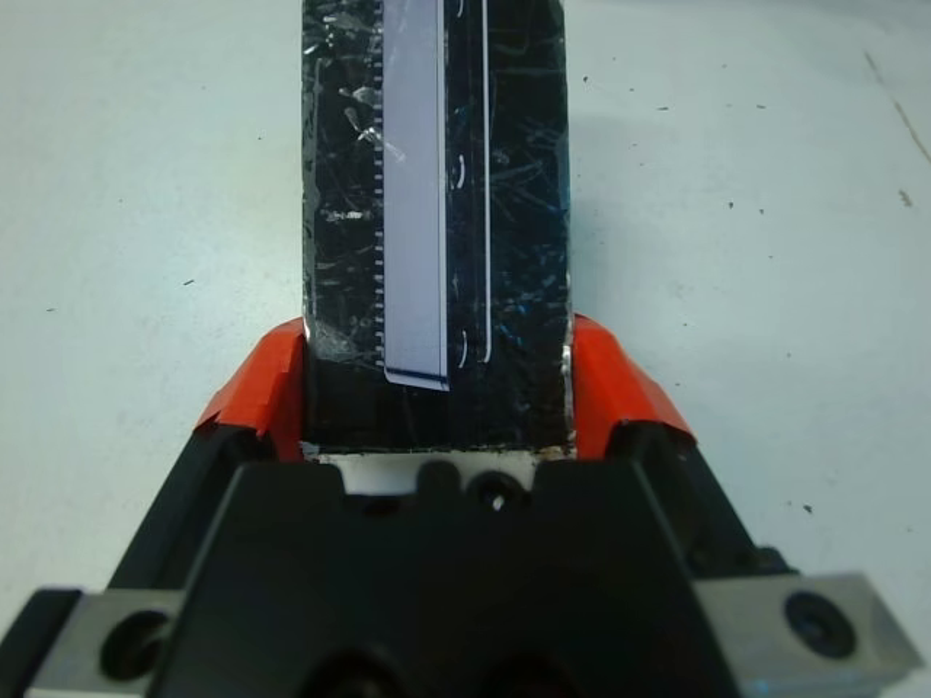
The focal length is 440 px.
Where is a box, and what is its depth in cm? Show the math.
Position in the image: (438, 313)
Endpoints: (305, 226), (568, 223)
Span in pixels = sqrt((568 - 305)^2 + (226 - 223)^2) = 263 px
Physical span: about 6.2 cm
Distance from the camera = focal length * physical span / span in pixels = 440 * 6.2 / 263 = 10.4 cm
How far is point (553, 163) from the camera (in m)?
0.10
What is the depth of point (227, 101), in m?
0.17
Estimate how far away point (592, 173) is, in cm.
15.1
